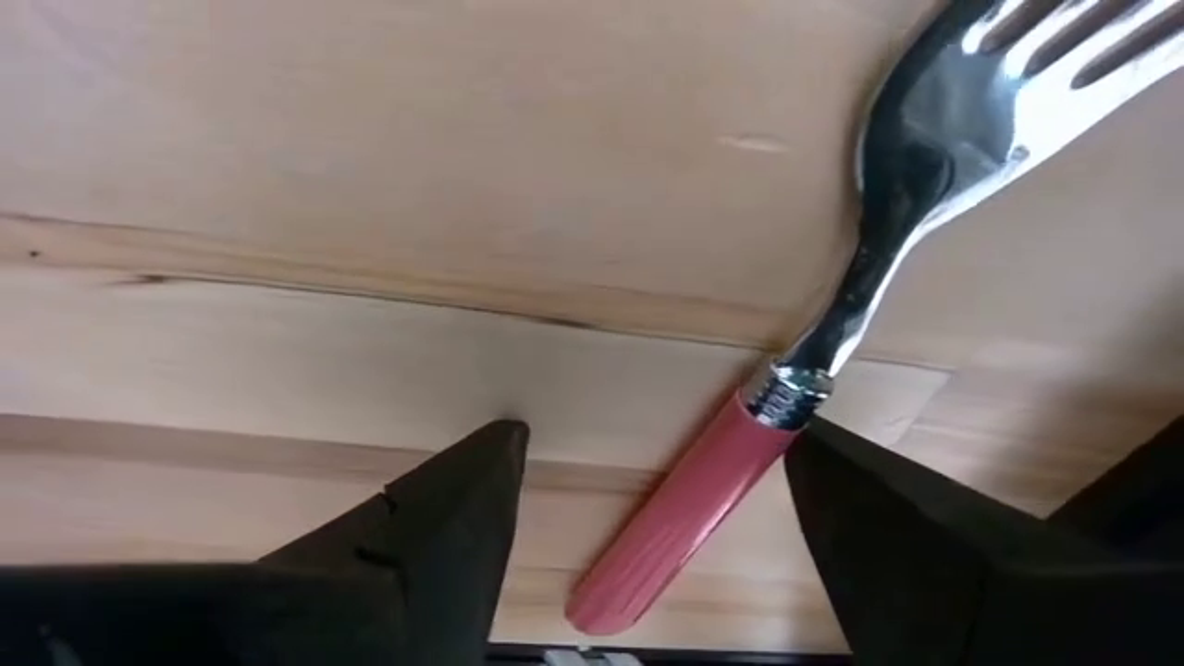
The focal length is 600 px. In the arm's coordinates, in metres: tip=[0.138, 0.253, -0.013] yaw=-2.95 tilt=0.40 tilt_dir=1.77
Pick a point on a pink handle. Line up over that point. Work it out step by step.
Pink handle: pixel (737, 446)
Where the gripper would land: (660, 433)
Gap right in the picture ≈ 0.012 m
Gap up in the picture ≈ 0.006 m (measured parallel to the ground, though from here the point appears below the landing spot)
Picture right, in the arm's axes = (cos(yaw), sin(yaw)) = (cos(-2.95), sin(-2.95)) = (-0.982, -0.190)
Picture up, in the arm's axes = (-sin(yaw), cos(yaw)) = (0.190, -0.982)
Move = gap right × picture right + gap up × picture up = 0.012 × (-0.982, -0.190) + 0.006 × (0.190, -0.982) = (-0.011, -0.008) m
New position = tip + move = (0.138, 0.253) + (-0.011, -0.008) = (0.127, 0.245) m
Distance to move = √((-0.011)² + (-0.008)²) = 0.014 m
Lined up to begin with (within 0.02 m)? 0.014 < 0.02, so yes
